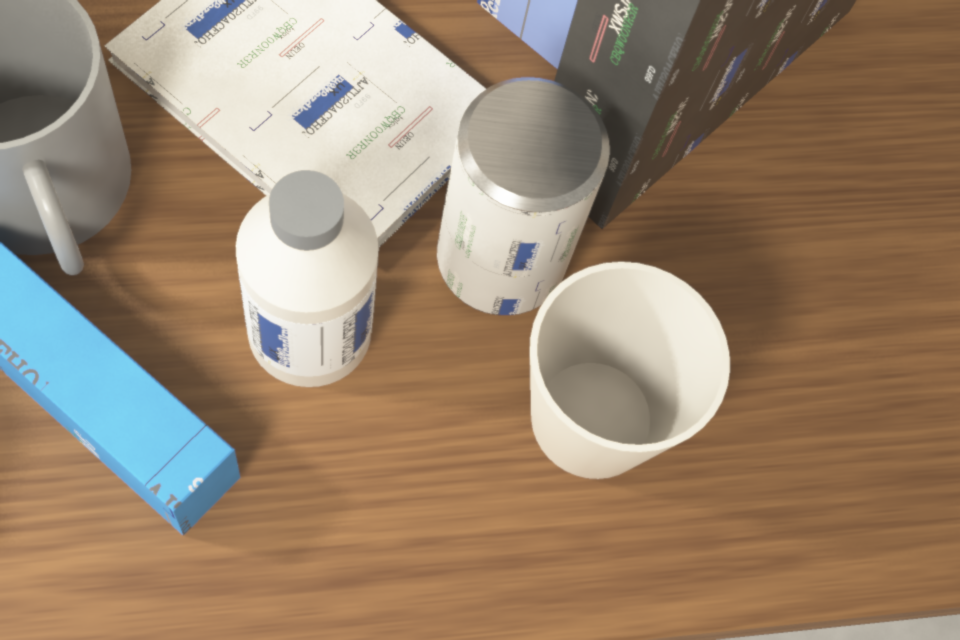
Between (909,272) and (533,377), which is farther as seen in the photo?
(909,272)

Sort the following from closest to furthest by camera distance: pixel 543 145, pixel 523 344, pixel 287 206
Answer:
pixel 287 206 → pixel 543 145 → pixel 523 344

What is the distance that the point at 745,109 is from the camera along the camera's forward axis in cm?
73.7

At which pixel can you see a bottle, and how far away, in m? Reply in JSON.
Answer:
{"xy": [308, 280], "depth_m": 0.554}

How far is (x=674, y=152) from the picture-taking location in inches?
27.21

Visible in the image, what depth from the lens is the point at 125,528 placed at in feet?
2.015

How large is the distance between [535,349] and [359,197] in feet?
0.496

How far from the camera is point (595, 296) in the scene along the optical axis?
61.0 centimetres

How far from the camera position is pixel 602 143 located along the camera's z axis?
577 mm

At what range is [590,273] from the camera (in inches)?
23.25

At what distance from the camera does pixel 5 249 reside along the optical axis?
0.610m

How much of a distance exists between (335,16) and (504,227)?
199mm

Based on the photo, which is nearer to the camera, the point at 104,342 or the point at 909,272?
the point at 104,342

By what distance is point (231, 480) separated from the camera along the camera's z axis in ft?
2.027

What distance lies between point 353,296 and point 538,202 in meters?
0.087

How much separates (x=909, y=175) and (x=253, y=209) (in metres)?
0.367

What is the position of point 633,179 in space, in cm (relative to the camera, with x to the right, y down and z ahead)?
(7.6, -6.9, 66.5)

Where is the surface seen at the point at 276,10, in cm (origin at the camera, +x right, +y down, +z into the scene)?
(-10.8, -16.4, 71.2)

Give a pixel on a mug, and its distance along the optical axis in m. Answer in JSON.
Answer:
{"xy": [64, 148], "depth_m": 0.589}
